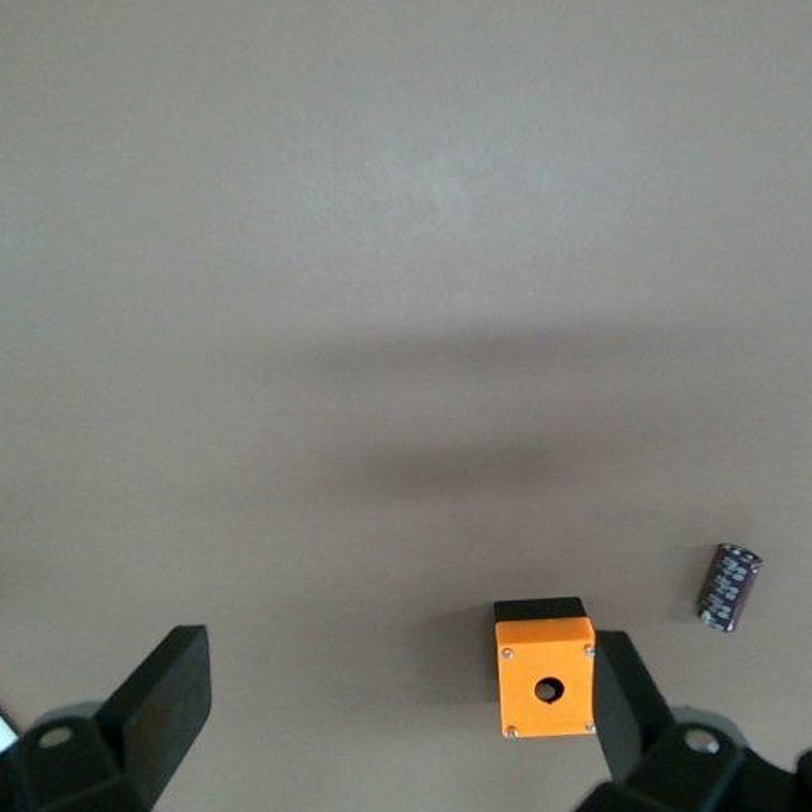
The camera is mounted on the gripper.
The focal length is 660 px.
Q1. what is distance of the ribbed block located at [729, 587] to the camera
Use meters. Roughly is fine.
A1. 0.50

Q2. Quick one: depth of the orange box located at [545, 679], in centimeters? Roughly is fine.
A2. 49

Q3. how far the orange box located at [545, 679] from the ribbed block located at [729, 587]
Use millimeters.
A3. 159

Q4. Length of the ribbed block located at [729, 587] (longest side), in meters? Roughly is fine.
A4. 0.07

